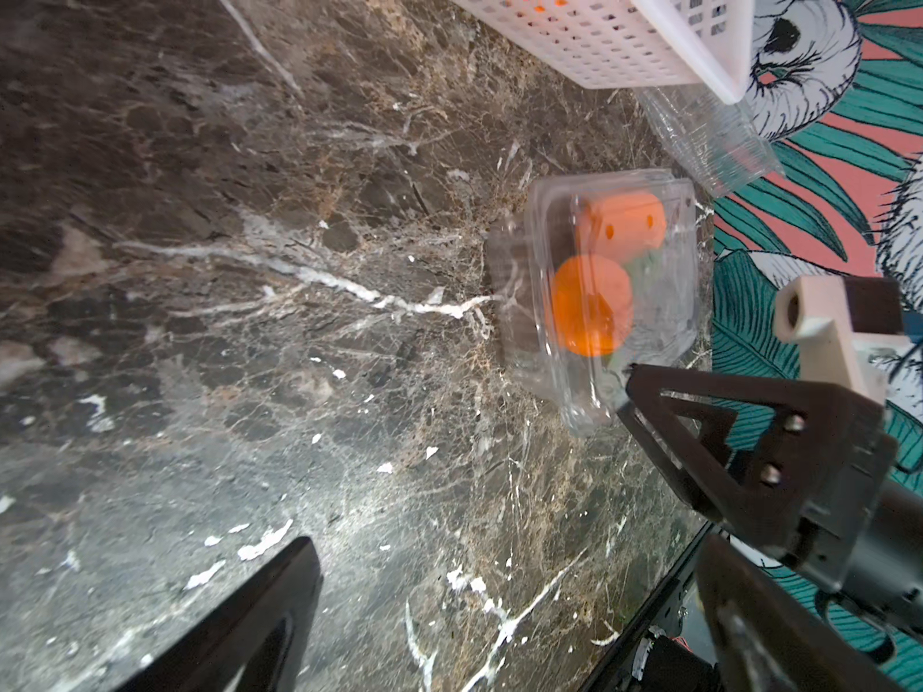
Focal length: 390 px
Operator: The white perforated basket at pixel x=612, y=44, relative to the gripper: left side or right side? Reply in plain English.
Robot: With respect to the fingers, the white perforated basket is located on the right.
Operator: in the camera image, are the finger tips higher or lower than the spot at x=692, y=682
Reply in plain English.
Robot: The finger tips are higher in the camera image.
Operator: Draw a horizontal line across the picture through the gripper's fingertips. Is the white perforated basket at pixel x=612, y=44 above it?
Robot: Yes.
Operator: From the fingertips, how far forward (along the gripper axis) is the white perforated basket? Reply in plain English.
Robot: Along where the gripper points, the separation between its tips and the white perforated basket is 0.196 metres.
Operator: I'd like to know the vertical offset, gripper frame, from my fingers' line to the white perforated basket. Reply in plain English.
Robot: In the tool frame, the up-or-down offset from the tool line to the white perforated basket is 0.126 metres up.
